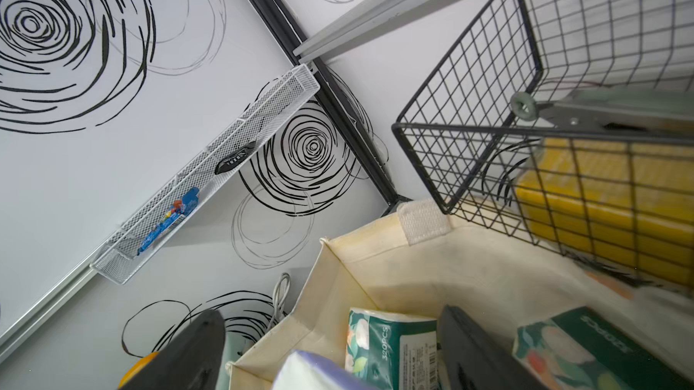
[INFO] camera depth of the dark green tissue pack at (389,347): 20.8 cm.
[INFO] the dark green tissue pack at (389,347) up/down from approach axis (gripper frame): Down 12.2 cm.
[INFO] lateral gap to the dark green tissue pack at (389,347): Right 4.6 cm.
